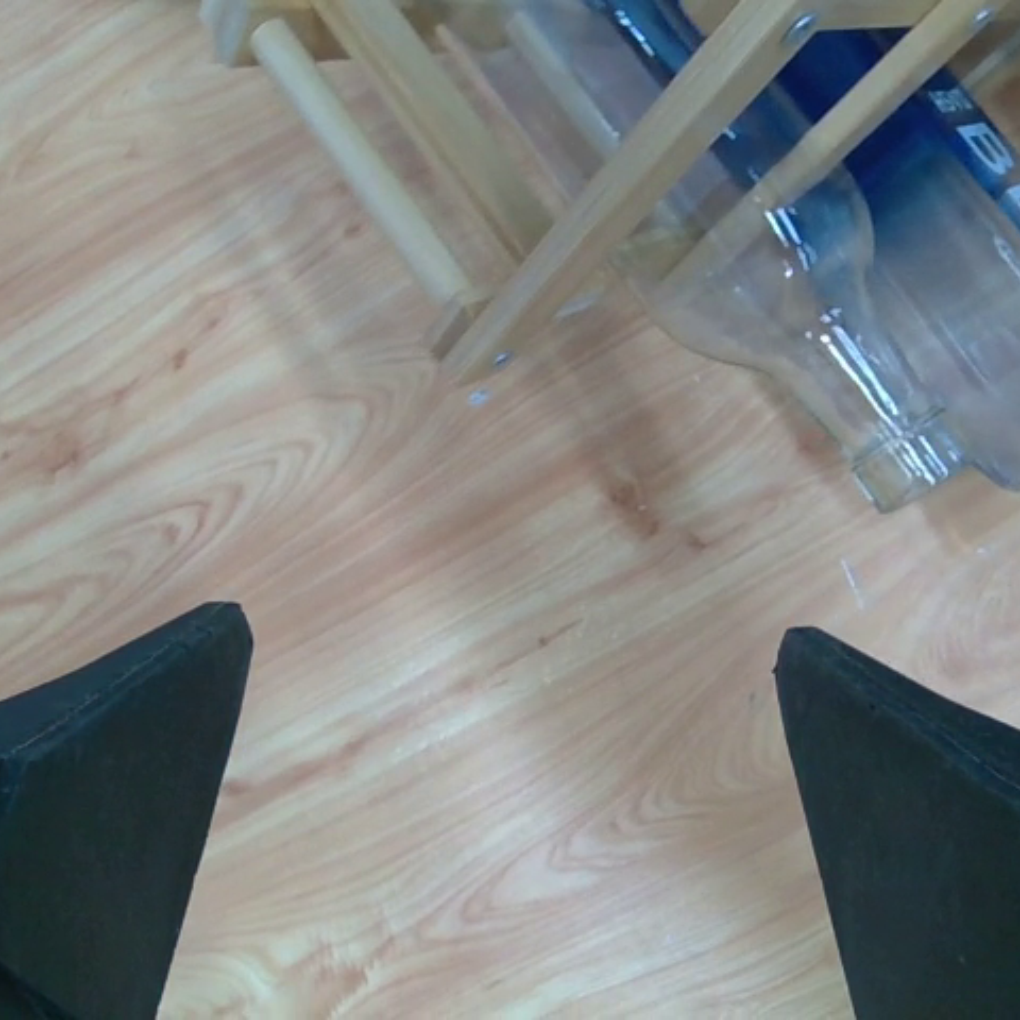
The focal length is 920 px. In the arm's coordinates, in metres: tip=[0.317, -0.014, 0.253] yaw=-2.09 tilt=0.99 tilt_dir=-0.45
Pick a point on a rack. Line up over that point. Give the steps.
Rack: pixel (598, 192)
Going straight down, the gripper lands at: (576, 627)
Gap right in the image ≈ 0.012 m
Gap up in the image ≈ 0.092 m
Image right, in the arm's axes = (cos(yaw), sin(yaw)) = (cos(-2.09), sin(-2.09)) = (-0.496, -0.868)
Image up, in the arm's axes = (-sin(yaw), cos(yaw)) = (0.868, -0.496)
Move = gap right · image right + gap up · image up = 0.012 · (-0.496, -0.868) + 0.092 · (0.868, -0.496) = (0.074, -0.056) m
New position = tip + move = (0.317, -0.014) + (0.074, -0.056) = (0.391, -0.070) m
Length of the move = √(0.074² + (-0.056)²) = 0.093 m
Lined up already (within 0.02 m)? 0.093 ≥ 0.02, so no
